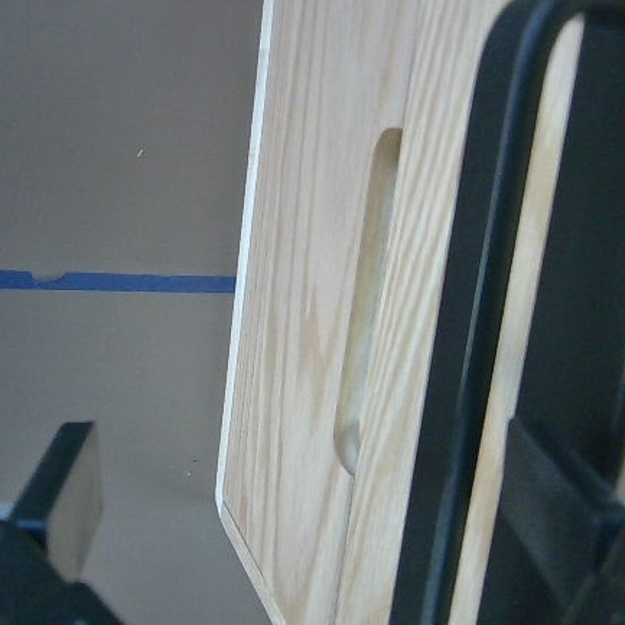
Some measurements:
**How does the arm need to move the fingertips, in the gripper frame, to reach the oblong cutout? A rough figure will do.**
Right by 1 in, up by 0 in, forward by 3 in

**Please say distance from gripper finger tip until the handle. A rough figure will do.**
Roughly 2 in

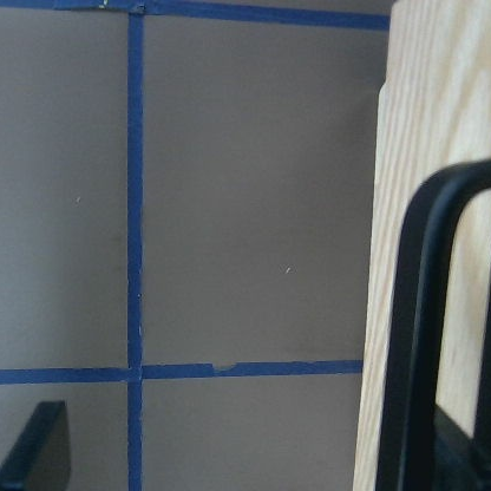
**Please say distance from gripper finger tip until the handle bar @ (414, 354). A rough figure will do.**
Roughly 2 in

